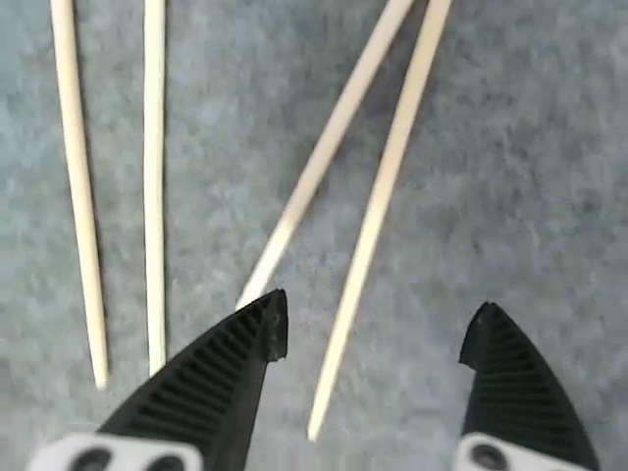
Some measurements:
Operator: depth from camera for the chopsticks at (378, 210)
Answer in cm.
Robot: Its depth is about 14 cm.
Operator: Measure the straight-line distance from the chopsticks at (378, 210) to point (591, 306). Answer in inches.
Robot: My estimate is 3 in.
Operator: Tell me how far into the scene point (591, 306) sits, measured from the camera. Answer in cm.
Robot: I'd estimate 15 cm.
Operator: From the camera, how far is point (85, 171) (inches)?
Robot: It's 6 in away.
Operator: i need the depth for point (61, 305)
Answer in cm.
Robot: Depth: 17 cm.
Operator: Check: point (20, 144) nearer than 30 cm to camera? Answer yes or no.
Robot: yes
